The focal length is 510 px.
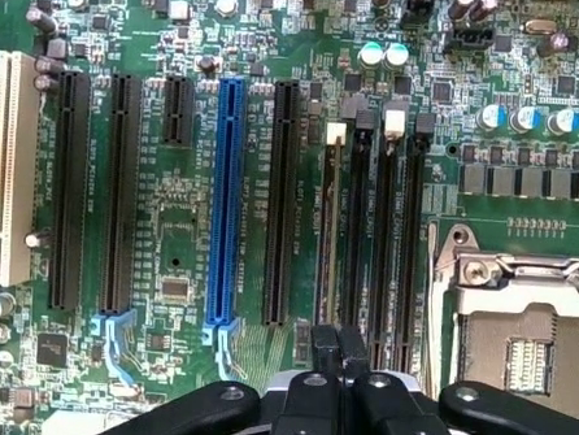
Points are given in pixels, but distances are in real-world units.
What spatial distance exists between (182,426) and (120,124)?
0.126 m

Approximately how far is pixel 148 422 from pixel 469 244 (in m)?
0.136

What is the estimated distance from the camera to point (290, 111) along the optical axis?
7.19 inches

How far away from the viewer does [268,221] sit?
0.188m

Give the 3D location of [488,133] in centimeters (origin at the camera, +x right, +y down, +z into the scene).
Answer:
(7.5, -3.2, 18.9)

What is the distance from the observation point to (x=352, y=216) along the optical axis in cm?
19.0

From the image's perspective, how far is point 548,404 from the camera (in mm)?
190

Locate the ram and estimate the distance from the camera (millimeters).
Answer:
[330,230], 190 millimeters

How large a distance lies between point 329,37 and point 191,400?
5.56 inches

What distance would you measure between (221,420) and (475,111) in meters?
0.146

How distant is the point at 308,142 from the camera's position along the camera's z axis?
192 mm

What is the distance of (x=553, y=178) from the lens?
0.183 metres

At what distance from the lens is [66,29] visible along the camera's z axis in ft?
0.642

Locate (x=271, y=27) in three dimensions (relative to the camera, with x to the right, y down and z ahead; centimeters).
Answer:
(-0.7, -7.2, 19.2)

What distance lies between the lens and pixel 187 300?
0.650 feet
